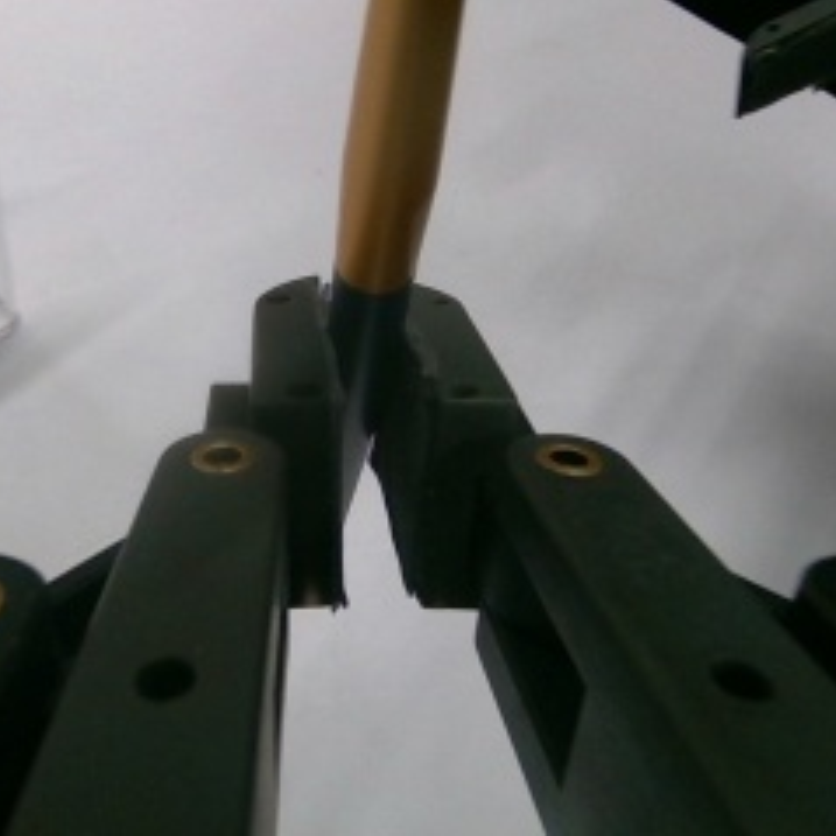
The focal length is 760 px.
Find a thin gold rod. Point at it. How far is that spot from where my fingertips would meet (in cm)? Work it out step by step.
Where the fingertips would meet: pixel (341, 383), depth ≈ 10.8 cm
Thin gold rod: pixel (407, 50), depth ≈ 7.9 cm
Forward = object depth - fingertip depth = 7.9 - 10.8 = -2.9 cm
Right of the fingertips ≈ 0.6 cm
Down from the fingertips ≈ -3.3 cm
Straight-line distance = sqrt(forward^2 + right^2 + down^2) = sqrt((-2.9)^2 + 0.6^2 + (-3.3)^2) = 4.4 cm
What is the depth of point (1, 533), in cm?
21.5
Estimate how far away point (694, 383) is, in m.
0.30
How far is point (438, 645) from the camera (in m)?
0.22
